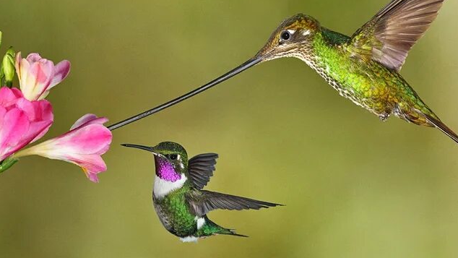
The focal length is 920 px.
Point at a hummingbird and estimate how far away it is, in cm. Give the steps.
Position in the image: (360, 54)
Edges: (109, 126), (433, 19)
Size in the image = √((433 − 109)² + (126 − 19)²) = 341 px
Physical size ≈ 20.2 cm
Distance = focal length × physical size / size in the image = 920 × 20.2 / 341 = 54.5 cm
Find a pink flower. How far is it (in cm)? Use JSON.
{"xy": [8, 123], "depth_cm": 45.9}
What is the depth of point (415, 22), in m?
0.550
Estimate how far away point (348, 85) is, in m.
0.543
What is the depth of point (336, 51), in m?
0.543
